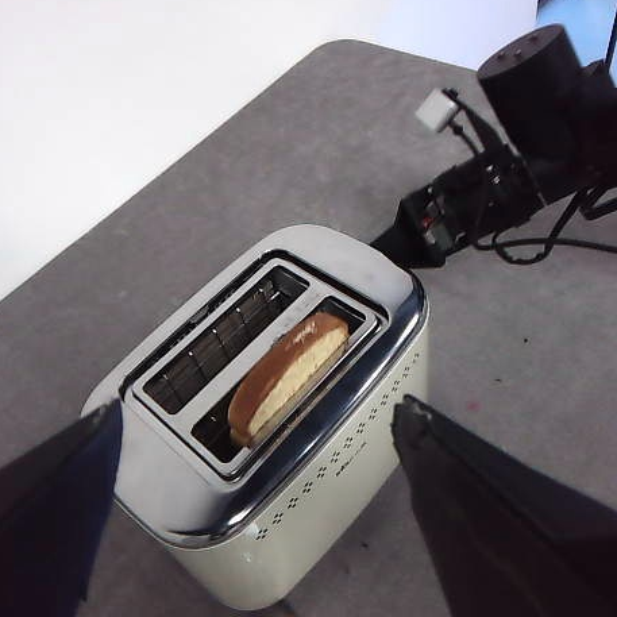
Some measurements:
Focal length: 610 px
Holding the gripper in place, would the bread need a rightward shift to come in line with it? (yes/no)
No.
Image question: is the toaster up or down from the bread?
Down.
